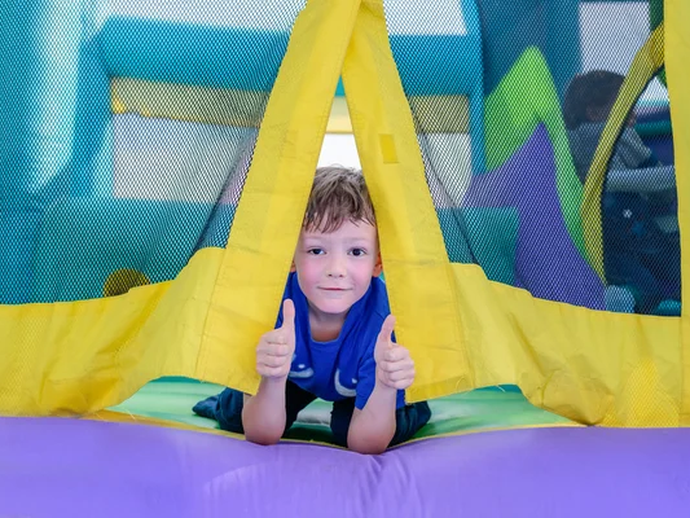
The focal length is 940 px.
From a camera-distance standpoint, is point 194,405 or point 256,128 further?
point 194,405

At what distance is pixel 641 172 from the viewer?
1467mm

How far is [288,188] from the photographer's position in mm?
1281

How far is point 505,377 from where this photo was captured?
4.22 feet

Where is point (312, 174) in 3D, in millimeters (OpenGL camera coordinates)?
(-44, 116, -1278)

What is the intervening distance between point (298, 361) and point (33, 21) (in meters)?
0.64

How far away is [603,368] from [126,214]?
741mm

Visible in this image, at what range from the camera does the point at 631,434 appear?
129 centimetres

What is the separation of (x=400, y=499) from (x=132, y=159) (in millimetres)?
610

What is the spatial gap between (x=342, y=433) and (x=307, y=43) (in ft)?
1.96

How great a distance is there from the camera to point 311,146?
1280 mm

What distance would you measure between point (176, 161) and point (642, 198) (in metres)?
0.72

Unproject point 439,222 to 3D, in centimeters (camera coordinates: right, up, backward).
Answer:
(14, 5, -136)

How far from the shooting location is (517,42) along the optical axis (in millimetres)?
1414

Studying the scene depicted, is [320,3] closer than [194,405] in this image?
Yes

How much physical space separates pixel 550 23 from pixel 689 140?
0.94ft

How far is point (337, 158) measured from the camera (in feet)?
11.5

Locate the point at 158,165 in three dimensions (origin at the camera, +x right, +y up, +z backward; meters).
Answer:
(-0.27, 0.13, -1.33)

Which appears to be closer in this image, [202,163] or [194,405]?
[202,163]

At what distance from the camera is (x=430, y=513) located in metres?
1.09

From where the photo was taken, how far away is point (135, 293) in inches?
53.4
